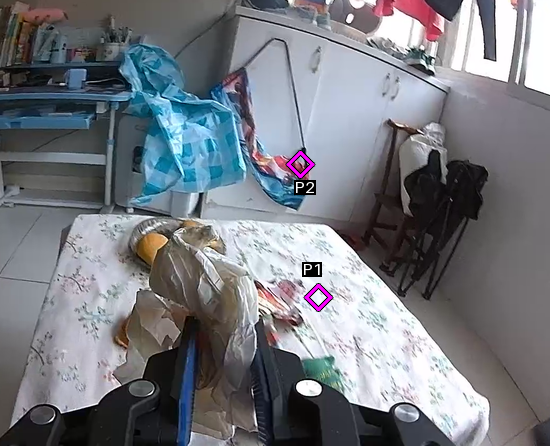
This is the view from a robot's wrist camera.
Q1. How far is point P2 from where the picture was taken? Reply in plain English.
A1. From the lens, point P2 is about 146.7 cm away.

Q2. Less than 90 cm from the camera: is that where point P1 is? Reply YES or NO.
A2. YES

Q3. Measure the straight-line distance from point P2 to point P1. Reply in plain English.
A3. A string stretched from point P2 to point P1 would measure 106.3 cm.

